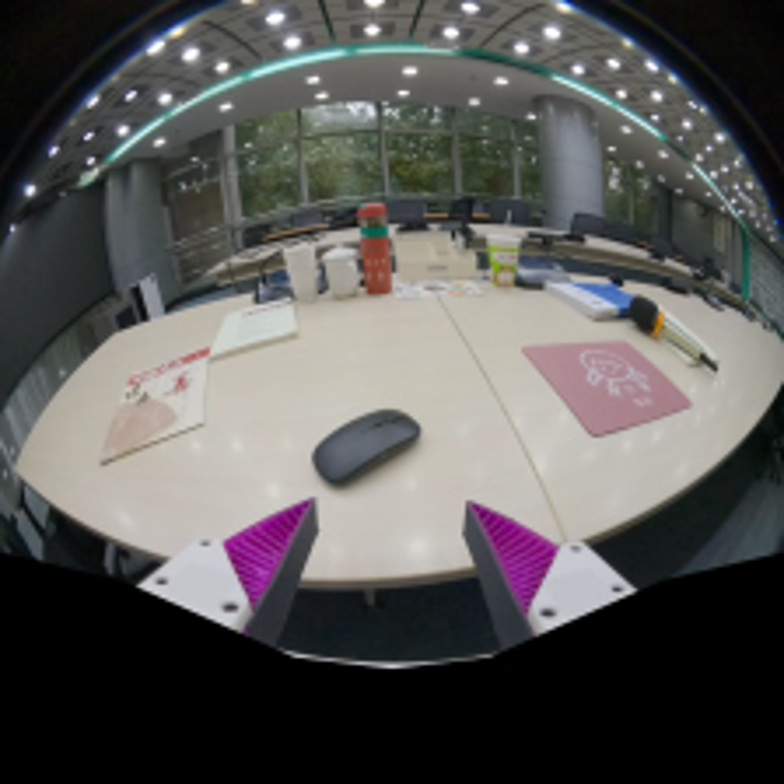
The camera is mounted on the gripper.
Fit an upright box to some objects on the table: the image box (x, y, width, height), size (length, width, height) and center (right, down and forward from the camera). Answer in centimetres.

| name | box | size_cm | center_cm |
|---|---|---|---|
| black computer mouse | [312, 410, 108, 73] | [10.3, 4.9, 2.5] | [-2.3, 5.4, 29.2] |

